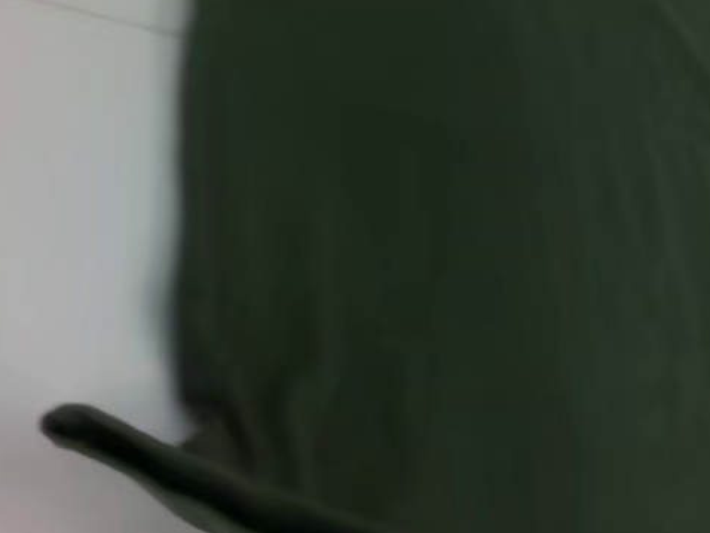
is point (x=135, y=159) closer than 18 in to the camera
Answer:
Yes
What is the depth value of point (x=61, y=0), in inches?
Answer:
12.9 in
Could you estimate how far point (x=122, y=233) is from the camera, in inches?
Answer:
12.2 in
